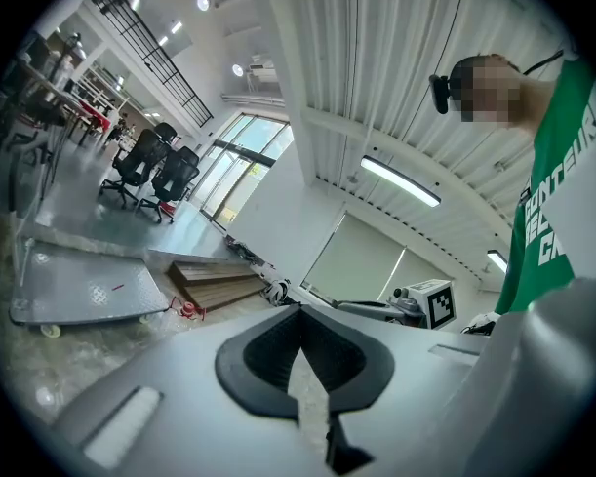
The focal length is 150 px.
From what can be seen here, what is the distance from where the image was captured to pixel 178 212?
2876mm

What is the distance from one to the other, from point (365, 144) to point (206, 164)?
590.5 cm

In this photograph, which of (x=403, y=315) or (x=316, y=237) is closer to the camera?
(x=403, y=315)

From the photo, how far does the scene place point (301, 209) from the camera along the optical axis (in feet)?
11.75

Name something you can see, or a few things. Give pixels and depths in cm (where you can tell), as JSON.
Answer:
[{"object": "jug", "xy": [188, 306], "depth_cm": 70.4}, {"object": "cart", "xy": [87, 290]}]

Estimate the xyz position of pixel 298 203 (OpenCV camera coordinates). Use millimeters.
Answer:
(23, -880, 3618)

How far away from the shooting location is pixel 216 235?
337.8 cm

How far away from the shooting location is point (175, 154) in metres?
1.46

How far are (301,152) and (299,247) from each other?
2039 millimetres

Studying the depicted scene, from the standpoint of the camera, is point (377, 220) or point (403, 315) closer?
point (403, 315)

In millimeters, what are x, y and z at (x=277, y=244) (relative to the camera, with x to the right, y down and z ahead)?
(-493, 142, 3523)

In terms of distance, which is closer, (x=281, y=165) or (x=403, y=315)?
(x=403, y=315)

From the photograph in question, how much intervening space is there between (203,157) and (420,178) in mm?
7068

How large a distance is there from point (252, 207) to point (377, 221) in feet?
10.59

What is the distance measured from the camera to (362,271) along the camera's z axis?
10.728 feet

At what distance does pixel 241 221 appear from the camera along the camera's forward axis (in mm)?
3792

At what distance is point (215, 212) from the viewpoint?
436.4cm

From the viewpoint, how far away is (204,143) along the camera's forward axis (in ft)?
15.68
